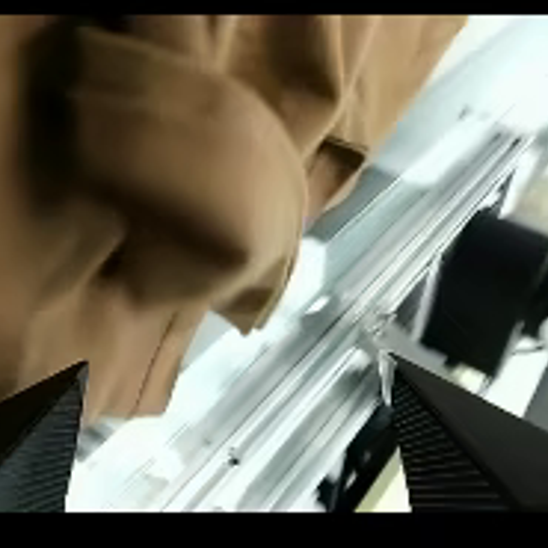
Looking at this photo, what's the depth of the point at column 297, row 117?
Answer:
The range from the camera to the point at column 297, row 117 is 28.3cm.
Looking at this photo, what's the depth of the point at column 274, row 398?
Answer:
The range from the camera to the point at column 274, row 398 is 42.3cm.
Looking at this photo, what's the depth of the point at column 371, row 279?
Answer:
The range from the camera to the point at column 371, row 279 is 49.7cm.
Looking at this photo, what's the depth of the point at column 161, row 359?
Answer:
The range from the camera to the point at column 161, row 359 is 27.5cm.
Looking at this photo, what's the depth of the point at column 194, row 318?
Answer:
The range from the camera to the point at column 194, row 318 is 27.6cm.
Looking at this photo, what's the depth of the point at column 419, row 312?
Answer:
The range from the camera to the point at column 419, row 312 is 60.1cm.
